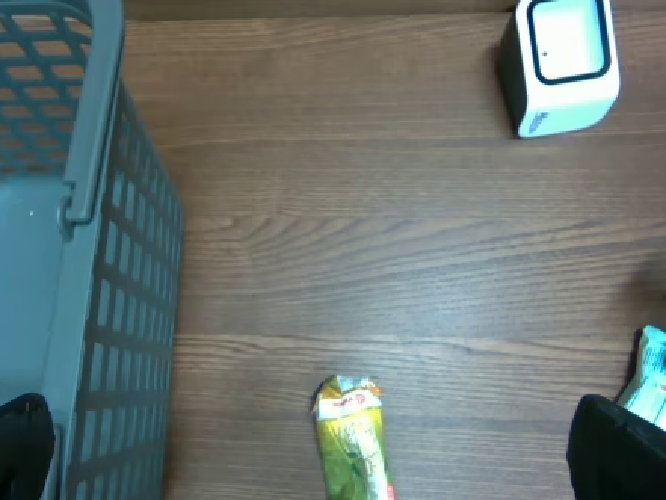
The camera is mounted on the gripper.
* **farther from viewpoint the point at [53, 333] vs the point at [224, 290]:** The point at [224, 290]
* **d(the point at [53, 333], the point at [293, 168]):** 14 inches
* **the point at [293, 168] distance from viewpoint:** 21 inches
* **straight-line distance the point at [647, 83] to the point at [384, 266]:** 14 inches
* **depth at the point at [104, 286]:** 11 inches
